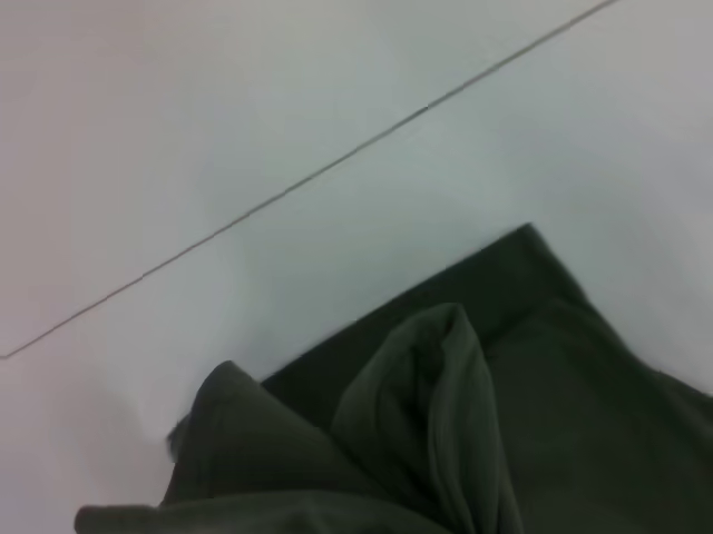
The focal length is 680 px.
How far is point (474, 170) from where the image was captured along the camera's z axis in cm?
48.5

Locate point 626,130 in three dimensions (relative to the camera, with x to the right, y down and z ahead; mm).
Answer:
(203, -103, 502)

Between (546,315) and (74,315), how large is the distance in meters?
0.304

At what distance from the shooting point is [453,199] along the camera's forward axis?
0.475m

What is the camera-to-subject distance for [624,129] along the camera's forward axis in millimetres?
503

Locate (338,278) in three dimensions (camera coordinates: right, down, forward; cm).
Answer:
(-0.7, 0.5, 44.9)

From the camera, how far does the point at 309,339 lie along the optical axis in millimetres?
433

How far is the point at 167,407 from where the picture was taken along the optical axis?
1.362 feet

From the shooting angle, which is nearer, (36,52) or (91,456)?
(91,456)

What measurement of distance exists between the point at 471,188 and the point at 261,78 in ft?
0.583

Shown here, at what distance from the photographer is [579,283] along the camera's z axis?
17.87 inches

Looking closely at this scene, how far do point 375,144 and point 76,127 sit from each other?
0.703ft

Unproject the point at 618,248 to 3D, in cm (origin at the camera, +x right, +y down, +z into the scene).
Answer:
(18.3, -1.5, 46.4)

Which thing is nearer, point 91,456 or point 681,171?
point 91,456

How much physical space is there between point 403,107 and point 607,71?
16.1 centimetres

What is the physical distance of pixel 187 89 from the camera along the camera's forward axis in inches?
19.84

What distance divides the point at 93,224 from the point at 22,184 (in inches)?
2.33

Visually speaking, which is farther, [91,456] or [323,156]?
[323,156]

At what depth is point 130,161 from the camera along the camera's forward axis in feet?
1.572

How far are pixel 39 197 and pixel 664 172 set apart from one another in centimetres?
43.7

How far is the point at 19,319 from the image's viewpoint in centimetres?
43.3
